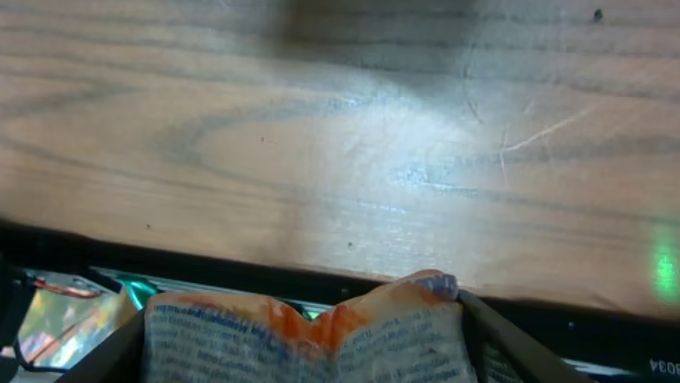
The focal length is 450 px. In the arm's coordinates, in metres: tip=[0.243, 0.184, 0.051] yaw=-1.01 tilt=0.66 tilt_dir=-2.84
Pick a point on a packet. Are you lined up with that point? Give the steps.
Packet: at (307, 353)
Where the gripper would land if lowered straight down: (341, 96)
Offset right in the picture ≈ 0.003 m
Offset up in the picture ≈ 0.012 m, after correcting for the viewing angle (in raw pixels, the point is below the landing spot)
Picture right, in the arm's axes = (cos(yaw), sin(yaw)) = (cos(-1.01), sin(-1.01)) = (0.532, -0.847)
Picture up, in the arm's axes = (-sin(yaw), cos(yaw)) = (0.847, 0.532)
Move = offset right × picture right + offset up × picture up = 0.003 × (0.532, -0.847) + 0.012 × (0.847, 0.532) = (0.012, 0.004) m
Goal = tip + move = (0.243, 0.184) + (0.012, 0.004) = (0.255, 0.188) m
Length of the move = √(0.012² + 0.004²) = 0.013 m
Lined up (within 0.02 m)? 0.013 < 0.02, so yes
